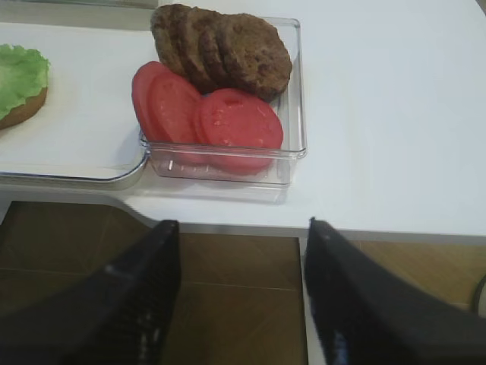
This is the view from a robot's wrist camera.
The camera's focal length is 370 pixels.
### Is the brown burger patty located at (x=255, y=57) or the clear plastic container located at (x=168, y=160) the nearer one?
the clear plastic container

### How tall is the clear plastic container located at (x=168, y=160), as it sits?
0.049 m

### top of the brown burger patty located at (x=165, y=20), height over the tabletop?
0.079 m

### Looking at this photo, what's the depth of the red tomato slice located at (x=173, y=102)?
0.315 m

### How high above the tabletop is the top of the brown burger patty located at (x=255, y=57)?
0.073 m

